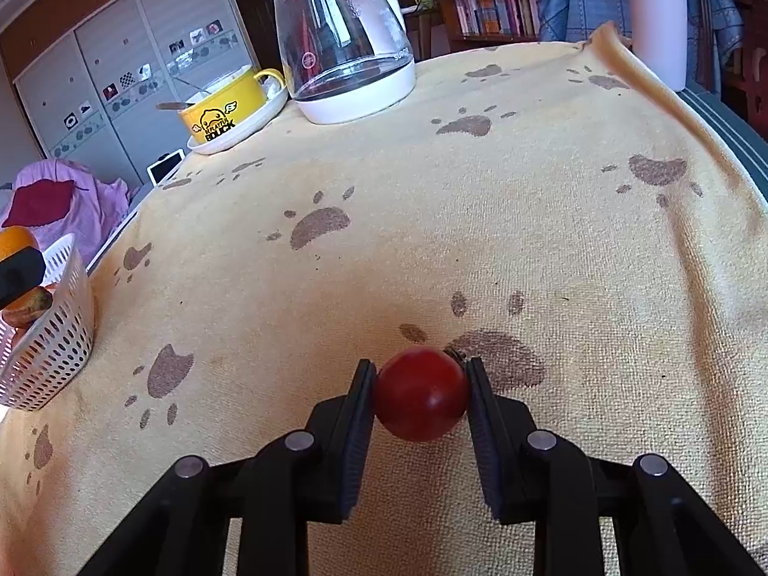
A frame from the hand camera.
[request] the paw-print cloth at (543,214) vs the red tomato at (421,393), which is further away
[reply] paw-print cloth
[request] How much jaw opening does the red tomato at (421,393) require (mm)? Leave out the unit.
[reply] 27
